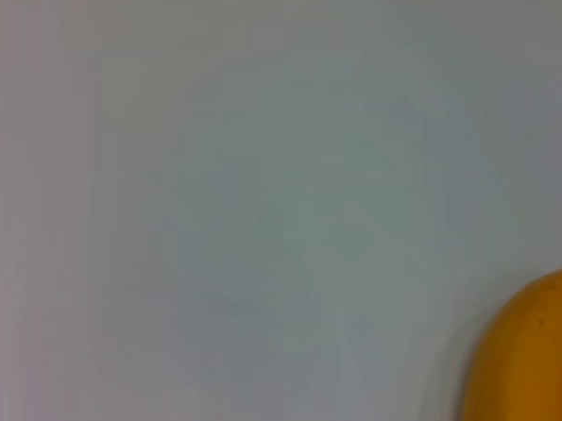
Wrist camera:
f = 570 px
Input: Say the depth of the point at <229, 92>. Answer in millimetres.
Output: 282
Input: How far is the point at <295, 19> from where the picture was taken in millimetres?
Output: 314
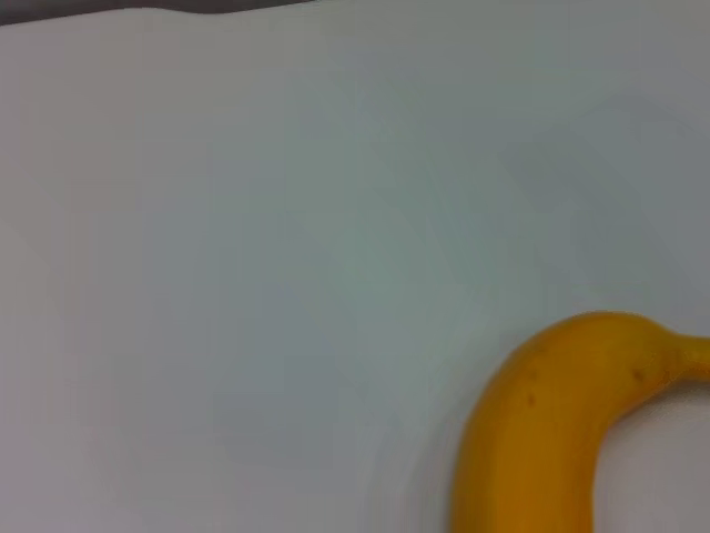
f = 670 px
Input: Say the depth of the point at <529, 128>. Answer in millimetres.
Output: 317
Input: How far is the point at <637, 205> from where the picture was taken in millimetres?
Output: 299
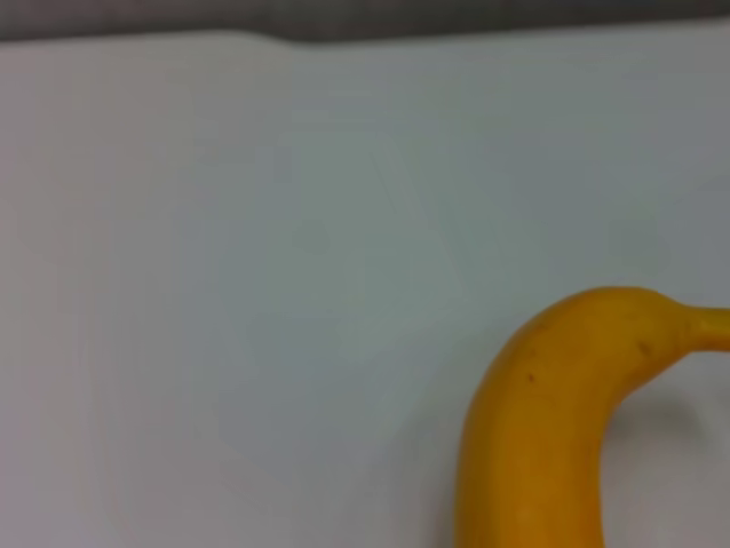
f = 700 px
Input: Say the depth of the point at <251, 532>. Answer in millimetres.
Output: 188
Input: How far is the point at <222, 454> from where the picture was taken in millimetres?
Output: 202
